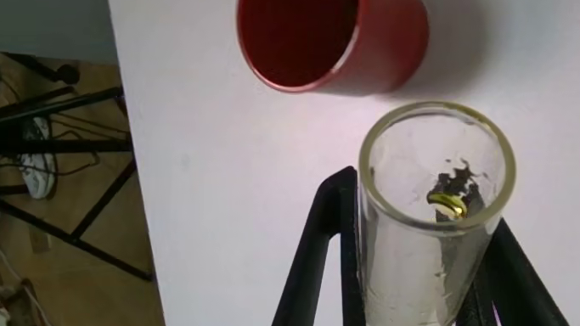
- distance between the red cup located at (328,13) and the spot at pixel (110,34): 640 millimetres
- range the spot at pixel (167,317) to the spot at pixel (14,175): 1947 millimetres
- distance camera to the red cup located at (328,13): 352 millimetres
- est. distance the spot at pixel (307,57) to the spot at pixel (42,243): 2096 millimetres
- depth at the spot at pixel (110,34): 908 millimetres
